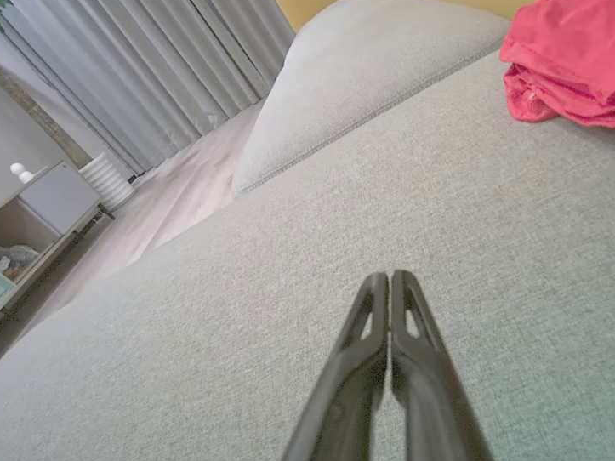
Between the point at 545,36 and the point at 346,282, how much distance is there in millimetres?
200

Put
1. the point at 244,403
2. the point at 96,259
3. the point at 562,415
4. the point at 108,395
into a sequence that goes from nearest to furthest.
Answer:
the point at 562,415, the point at 244,403, the point at 108,395, the point at 96,259

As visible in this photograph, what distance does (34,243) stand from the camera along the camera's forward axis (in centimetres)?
273.0

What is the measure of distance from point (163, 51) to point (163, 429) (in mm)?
3850

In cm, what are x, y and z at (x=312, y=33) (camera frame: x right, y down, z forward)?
(2.6, -76.1, 168.2)

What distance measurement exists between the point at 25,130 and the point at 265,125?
10.419 ft

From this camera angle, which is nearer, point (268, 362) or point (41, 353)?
point (268, 362)

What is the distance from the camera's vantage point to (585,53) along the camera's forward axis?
0.23 m

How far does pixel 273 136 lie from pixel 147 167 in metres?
3.63

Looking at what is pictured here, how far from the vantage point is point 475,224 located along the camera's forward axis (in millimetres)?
213

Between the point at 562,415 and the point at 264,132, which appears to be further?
the point at 264,132

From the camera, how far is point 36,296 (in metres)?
2.67

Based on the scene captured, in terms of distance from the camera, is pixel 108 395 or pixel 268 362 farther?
pixel 108 395

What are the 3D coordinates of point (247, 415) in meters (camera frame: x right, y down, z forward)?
(-0.030, 0.094, 0.218)

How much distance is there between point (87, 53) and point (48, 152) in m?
0.88

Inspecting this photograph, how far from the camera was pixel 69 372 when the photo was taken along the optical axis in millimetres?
389

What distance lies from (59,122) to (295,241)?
3.75 m

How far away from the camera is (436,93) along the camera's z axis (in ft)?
1.30

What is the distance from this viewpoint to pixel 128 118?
3.90 metres

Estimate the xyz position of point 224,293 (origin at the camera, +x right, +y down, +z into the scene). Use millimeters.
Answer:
(-58, 46, 317)

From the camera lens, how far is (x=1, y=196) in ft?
9.54

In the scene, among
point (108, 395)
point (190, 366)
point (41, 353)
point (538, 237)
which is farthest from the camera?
point (41, 353)

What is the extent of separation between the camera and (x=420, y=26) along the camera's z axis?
0.76 m
